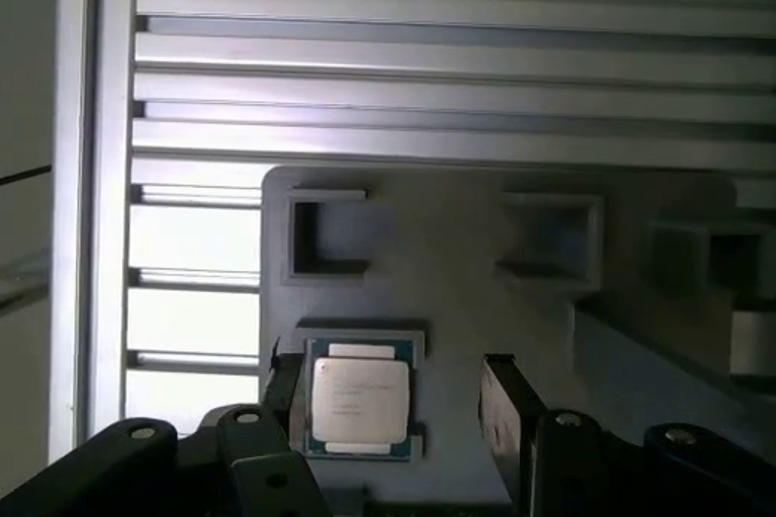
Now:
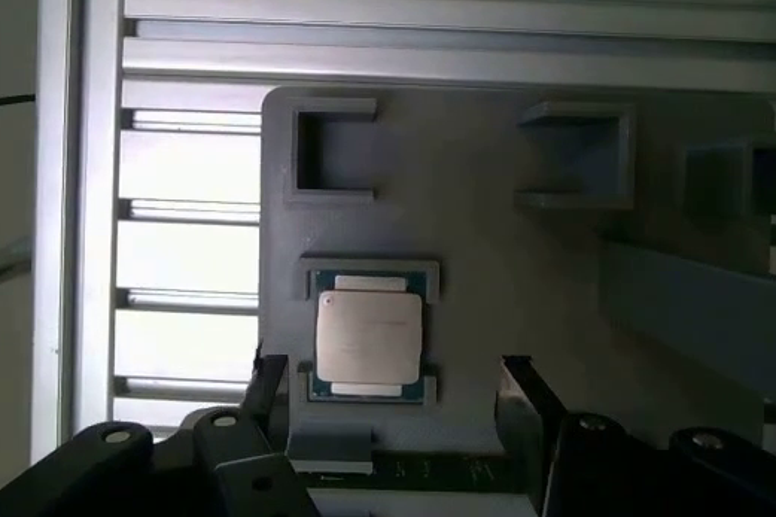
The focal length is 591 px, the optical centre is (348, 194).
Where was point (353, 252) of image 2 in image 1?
[347, 320]
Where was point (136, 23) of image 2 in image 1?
[144, 105]
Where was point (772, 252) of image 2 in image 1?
[734, 316]
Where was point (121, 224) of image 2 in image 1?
[131, 291]
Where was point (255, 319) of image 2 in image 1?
[256, 379]
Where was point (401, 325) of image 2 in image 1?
[390, 391]
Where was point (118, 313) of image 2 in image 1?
[129, 373]
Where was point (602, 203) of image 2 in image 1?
[574, 290]
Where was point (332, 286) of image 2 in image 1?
[327, 354]
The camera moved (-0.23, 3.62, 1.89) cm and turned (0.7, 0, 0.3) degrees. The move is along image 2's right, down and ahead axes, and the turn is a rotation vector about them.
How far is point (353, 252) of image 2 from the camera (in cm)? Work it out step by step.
In image 1: (347, 320)
Lens distortion: small
Without the rotation = (347, 320) rotated by (-0.7, 0, -0.3) degrees = (348, 328)
Disparity in y = 328 - 252 = 76 px
Pixels from centre = 328 - 194 = 134 px
Depth = (focal length × move down - pixels from centre × move ahead) / disparity = (591 × 3.62 - 134 × 1.89) / 76 = (2139.42 - 253.26) / 76 = 1886.16 / 76 = 24.8 cm
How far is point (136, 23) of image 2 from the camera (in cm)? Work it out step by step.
In image 1: (144, 105)
Lens distortion: small
Without the rotation = (144, 105) rotated by (-0.7, 0, -0.3) degrees = (144, 113)
Disparity in y = 113 - 23 = 90 px
Pixels from centre = 113 - 194 = -81 px
Depth = (focal length × move down - pixels from centre × move ahead) / disparity = (591 × 3.62 - (-81) × 1.89) / 90 = (2139.42 - (-153.09)) / 90 = 2292.51 / 90 = 25.5 cm
